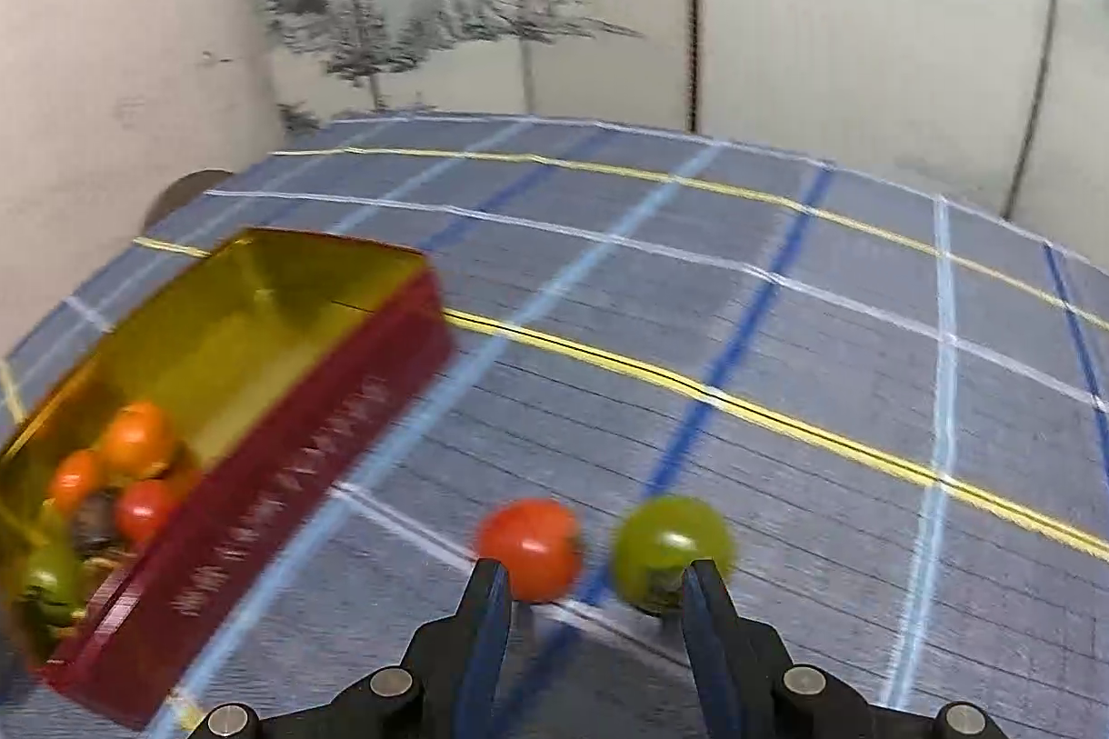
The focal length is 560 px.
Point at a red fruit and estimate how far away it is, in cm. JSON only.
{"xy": [530, 547], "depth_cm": 15.8}
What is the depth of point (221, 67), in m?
1.18
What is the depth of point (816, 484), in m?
0.20
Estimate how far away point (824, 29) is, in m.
0.56
